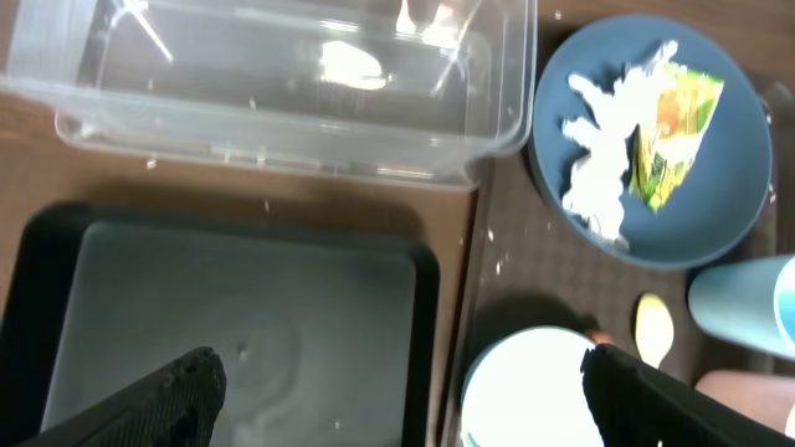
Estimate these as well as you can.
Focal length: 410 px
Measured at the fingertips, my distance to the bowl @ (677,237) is 330 millimeters.
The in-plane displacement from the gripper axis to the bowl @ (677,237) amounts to 229 millimeters right and 83 millimeters down.
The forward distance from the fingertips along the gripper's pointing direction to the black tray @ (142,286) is 171 millimeters.
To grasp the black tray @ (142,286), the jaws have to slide left.
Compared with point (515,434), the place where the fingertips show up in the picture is higher.
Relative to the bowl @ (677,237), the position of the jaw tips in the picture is lower.
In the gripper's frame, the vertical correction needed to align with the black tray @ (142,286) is 97 millimeters down.
